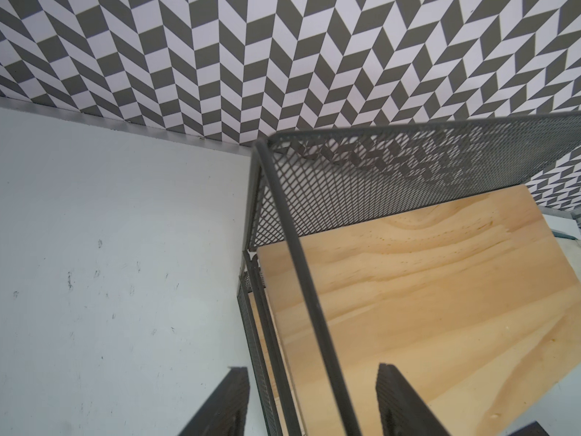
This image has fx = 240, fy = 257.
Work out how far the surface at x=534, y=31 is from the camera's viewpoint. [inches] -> ~9.9 in
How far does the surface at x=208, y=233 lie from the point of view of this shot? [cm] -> ~30.8 cm
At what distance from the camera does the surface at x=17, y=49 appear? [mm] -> ~264 mm
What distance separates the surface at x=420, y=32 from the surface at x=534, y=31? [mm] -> ~118 mm
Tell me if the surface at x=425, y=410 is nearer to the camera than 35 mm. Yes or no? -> No
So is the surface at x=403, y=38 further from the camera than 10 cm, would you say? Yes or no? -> Yes
